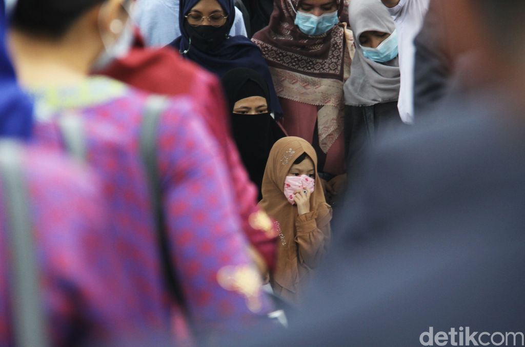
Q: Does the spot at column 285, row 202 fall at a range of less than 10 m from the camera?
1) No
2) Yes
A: 2)
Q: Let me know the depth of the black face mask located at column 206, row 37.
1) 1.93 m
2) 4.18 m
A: 2)
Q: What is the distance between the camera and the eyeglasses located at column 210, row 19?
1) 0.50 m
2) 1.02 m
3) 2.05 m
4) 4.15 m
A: 4)
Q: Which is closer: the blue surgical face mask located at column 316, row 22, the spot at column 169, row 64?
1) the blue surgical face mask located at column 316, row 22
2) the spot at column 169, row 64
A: 2)
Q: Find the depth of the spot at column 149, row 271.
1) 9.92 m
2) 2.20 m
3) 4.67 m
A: 2)
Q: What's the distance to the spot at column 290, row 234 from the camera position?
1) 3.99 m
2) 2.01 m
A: 1)
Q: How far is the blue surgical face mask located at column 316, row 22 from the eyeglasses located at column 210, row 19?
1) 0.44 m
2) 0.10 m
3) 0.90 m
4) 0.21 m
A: 1)
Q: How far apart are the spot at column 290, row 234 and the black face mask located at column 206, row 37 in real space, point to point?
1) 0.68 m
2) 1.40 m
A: 1)
